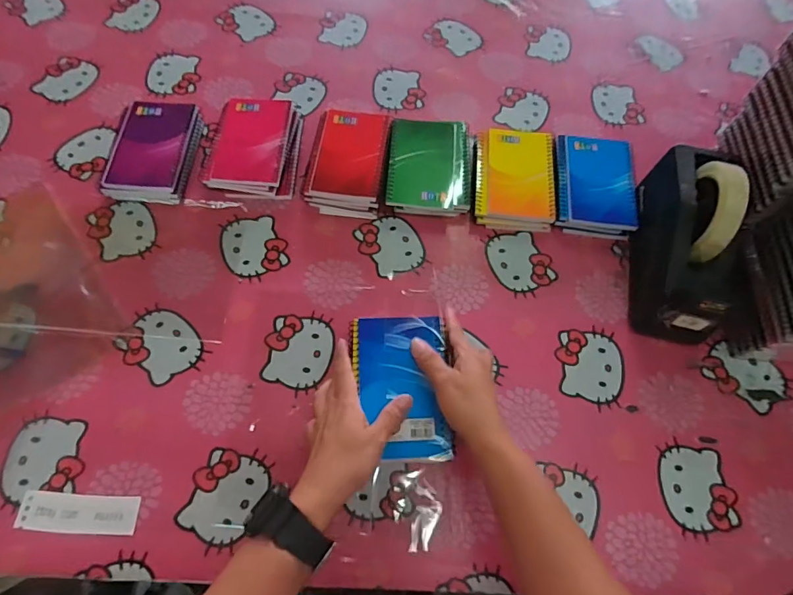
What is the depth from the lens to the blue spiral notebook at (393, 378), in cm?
41.4
